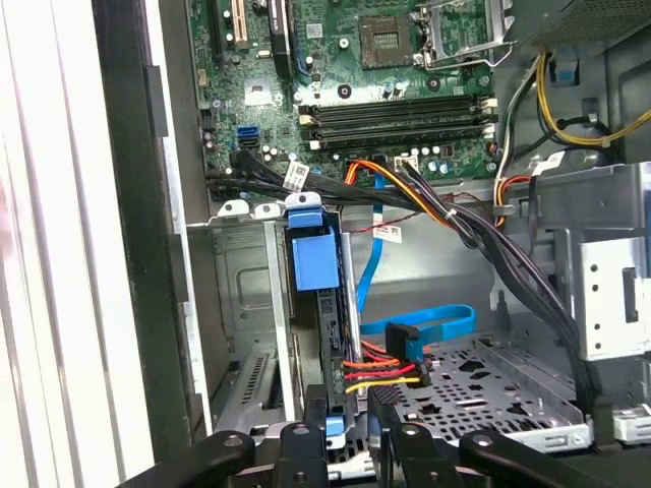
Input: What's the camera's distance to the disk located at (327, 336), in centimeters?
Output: roughly 20.7 cm
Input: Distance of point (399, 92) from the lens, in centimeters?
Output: roughly 33.4 cm
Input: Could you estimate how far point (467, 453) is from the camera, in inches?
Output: roughly 4.2 in
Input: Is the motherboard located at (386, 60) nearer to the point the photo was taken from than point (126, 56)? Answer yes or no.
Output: no
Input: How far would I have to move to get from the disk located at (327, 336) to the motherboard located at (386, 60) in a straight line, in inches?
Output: roughly 9.5 in
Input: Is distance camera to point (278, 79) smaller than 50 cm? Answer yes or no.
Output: yes
